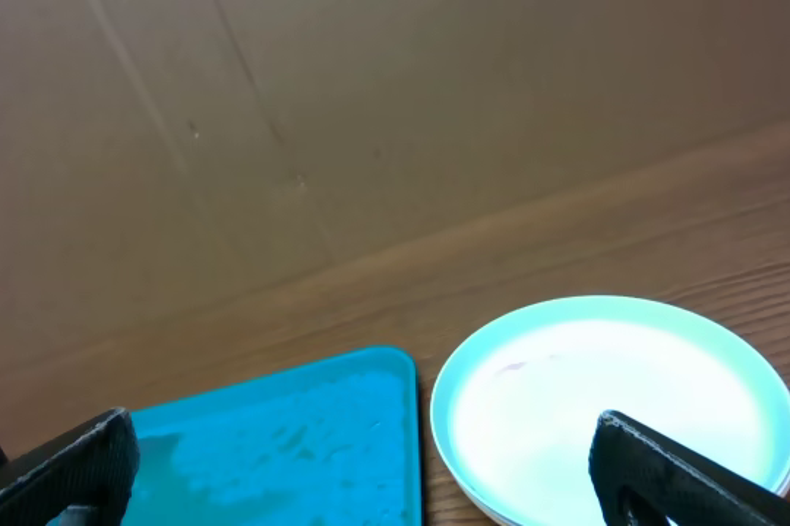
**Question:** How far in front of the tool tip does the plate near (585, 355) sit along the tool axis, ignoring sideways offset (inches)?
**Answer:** Approx. 7.9 inches

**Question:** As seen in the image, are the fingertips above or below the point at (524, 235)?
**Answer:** Below

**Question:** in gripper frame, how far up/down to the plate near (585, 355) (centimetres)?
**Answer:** 12.5 centimetres down

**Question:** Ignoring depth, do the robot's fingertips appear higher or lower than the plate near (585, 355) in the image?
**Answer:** Lower

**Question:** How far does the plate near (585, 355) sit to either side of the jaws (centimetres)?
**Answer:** 15.4 centimetres right

